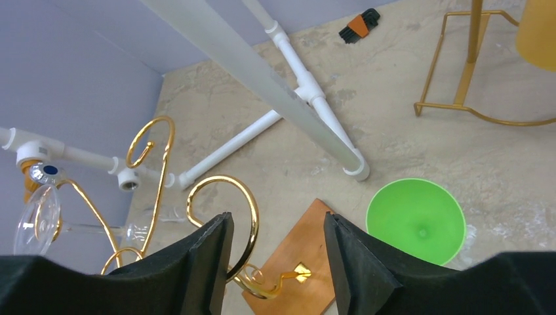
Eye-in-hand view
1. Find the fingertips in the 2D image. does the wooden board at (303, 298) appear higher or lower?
lower
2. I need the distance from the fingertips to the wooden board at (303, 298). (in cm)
around 33.9 cm
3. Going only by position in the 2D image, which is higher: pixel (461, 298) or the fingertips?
the fingertips
